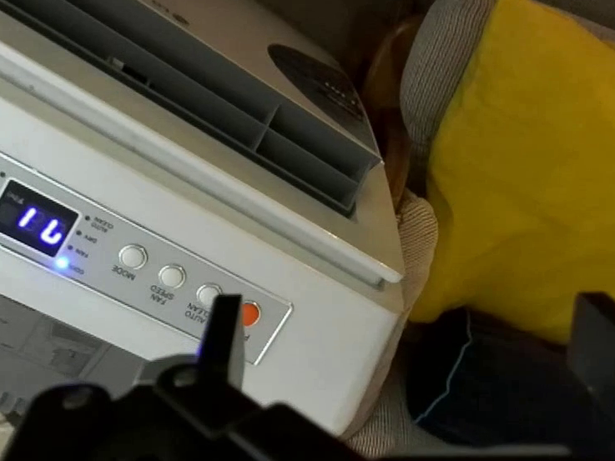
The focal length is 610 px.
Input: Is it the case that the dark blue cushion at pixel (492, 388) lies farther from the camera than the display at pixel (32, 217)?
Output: Yep.
